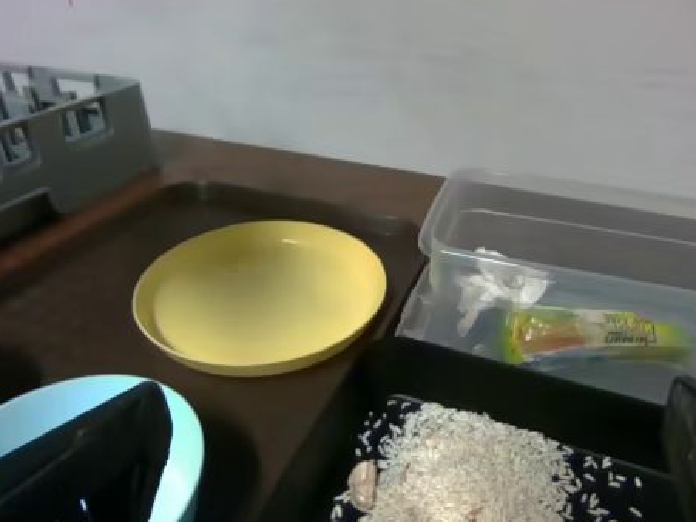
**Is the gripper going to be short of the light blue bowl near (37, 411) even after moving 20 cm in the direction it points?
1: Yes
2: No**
2

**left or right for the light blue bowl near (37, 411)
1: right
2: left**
2

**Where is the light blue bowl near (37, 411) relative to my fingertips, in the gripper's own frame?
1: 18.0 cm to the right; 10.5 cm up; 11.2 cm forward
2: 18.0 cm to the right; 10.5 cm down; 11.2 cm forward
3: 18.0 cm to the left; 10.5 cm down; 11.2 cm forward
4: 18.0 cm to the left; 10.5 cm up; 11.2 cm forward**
3

